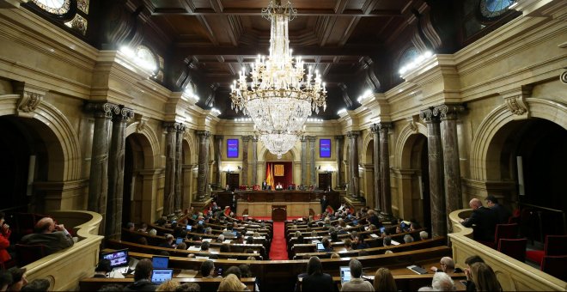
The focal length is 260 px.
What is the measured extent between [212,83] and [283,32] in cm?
1005

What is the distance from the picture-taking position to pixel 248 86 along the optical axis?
48.9 ft

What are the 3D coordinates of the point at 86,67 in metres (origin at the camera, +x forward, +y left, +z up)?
(6.23, 4.79, 1.91)

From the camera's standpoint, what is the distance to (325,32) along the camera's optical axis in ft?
30.1

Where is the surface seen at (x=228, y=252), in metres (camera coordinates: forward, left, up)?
(5.74, 1.24, -2.37)

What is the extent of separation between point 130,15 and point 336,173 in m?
14.7

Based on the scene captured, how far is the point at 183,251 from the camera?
5.72 m

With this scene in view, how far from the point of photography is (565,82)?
164 inches

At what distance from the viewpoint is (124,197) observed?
9766mm

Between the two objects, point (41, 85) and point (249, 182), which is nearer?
point (41, 85)

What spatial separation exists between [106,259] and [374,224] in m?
7.63

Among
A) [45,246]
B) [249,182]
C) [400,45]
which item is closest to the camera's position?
[45,246]

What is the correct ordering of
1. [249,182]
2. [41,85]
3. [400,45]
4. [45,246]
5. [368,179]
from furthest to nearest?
1. [249,182]
2. [368,179]
3. [400,45]
4. [41,85]
5. [45,246]

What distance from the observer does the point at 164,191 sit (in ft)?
34.2

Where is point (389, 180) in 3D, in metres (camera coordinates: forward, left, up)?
(10.40, -4.30, -1.41)

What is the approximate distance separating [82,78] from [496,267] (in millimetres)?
8911

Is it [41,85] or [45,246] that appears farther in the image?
[41,85]

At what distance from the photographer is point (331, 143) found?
1864 centimetres

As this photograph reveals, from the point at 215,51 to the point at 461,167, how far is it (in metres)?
9.18

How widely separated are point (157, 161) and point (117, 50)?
4688mm

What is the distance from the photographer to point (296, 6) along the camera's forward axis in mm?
7898

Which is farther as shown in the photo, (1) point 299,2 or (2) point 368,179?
(2) point 368,179

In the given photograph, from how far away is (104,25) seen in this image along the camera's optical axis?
651 cm
